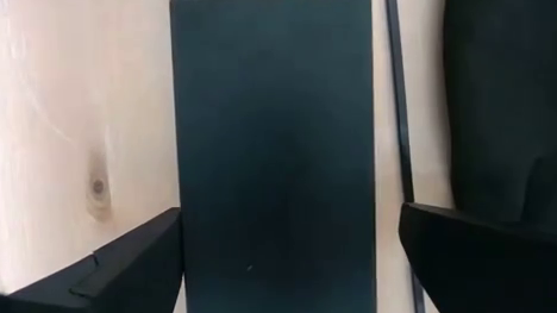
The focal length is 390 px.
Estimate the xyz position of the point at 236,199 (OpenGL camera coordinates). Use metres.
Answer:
(-0.010, -0.010, -0.091)

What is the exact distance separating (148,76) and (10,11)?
0.055m

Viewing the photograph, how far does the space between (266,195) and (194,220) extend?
0.018 meters

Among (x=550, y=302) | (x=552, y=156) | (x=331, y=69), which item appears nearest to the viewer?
(x=550, y=302)

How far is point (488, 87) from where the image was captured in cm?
13.2

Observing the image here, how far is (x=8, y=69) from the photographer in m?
0.133

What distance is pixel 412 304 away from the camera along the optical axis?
14.7 cm

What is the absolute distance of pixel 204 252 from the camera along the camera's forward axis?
91mm

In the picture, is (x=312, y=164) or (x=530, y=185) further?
(x=530, y=185)

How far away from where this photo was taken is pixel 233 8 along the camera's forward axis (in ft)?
0.291

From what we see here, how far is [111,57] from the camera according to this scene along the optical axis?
136 millimetres

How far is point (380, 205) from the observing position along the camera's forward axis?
0.144 meters

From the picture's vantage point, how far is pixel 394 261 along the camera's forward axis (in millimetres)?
146

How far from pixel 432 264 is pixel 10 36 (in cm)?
15.3

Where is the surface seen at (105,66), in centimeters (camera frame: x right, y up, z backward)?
(-6.3, 3.3, -13.6)

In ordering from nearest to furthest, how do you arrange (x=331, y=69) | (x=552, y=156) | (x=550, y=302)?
(x=550, y=302) → (x=331, y=69) → (x=552, y=156)

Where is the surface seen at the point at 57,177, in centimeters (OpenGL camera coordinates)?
(-8.0, -0.8, -13.5)

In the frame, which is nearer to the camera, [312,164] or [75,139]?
[312,164]

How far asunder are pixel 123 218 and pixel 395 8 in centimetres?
12.5

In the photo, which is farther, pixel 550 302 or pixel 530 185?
pixel 530 185

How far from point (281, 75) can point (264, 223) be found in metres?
0.035

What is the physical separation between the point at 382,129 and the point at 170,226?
0.090 meters

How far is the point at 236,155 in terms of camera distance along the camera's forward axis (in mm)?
90
